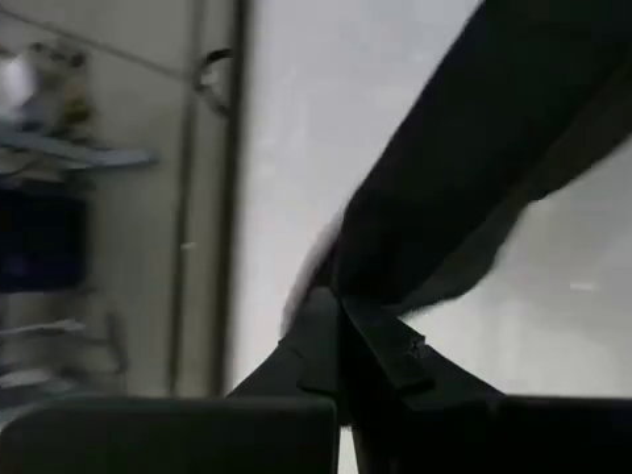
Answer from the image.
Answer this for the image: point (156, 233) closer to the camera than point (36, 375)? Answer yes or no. Yes.
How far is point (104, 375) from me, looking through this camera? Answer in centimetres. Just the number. 261
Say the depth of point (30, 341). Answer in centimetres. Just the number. 304
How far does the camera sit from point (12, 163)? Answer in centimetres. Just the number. 277
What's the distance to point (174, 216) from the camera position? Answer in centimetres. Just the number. 231
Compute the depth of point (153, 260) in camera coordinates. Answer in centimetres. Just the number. 239
